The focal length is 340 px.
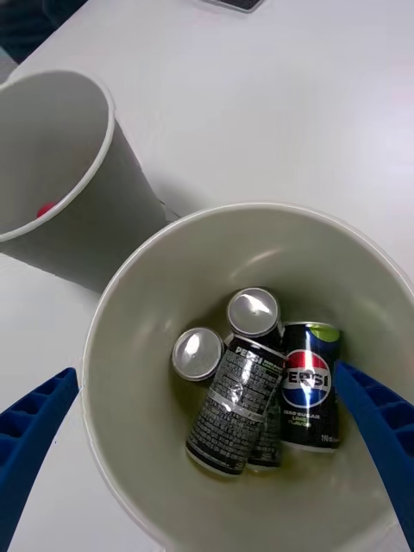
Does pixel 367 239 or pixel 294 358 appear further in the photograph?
pixel 294 358

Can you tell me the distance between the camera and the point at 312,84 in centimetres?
55.6

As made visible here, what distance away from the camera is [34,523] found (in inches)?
16.01

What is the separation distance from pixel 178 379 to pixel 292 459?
119 millimetres

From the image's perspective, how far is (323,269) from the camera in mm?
259

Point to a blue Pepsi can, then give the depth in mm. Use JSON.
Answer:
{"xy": [310, 398], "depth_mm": 275}

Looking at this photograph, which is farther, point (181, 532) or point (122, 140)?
point (122, 140)

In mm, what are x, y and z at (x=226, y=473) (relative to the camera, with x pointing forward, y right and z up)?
(249, 17, -145)

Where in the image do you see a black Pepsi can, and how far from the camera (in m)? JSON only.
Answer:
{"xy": [236, 406], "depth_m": 0.263}

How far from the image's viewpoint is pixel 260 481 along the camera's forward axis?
256mm

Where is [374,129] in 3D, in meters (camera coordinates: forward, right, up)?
(0.491, 0.251, 0.218)

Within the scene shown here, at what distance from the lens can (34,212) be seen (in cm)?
45.1

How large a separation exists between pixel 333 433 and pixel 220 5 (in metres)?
0.831

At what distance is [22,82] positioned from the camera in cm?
37.0

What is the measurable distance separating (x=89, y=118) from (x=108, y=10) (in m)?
0.633

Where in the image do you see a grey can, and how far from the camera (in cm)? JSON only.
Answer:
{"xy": [197, 353], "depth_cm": 31.6}

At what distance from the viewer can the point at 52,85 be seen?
37.2 centimetres

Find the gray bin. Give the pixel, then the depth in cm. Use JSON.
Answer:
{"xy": [78, 215], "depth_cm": 30.5}

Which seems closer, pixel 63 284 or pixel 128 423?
pixel 128 423

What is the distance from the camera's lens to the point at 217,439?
256 millimetres

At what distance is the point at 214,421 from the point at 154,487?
0.070 metres
